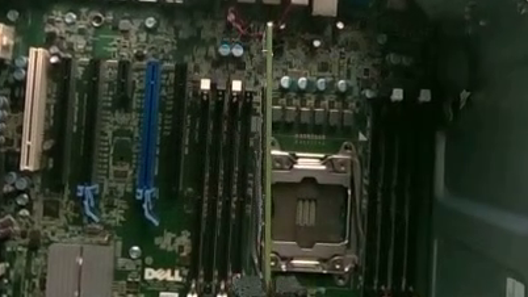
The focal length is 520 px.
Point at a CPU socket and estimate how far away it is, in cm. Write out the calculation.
Pixel: (314, 187)
Opposite edges: (315, 154), (315, 272)
Size in the image = 272 - 154 = 118 px
Actual size ≈ 8.4 cm
Distance from the camera = focal length * actual size / size in the image = 520 * 8.4 / 118 = 37.0 cm
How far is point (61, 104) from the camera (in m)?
0.370
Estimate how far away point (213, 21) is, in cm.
38.2
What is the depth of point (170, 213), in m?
0.372
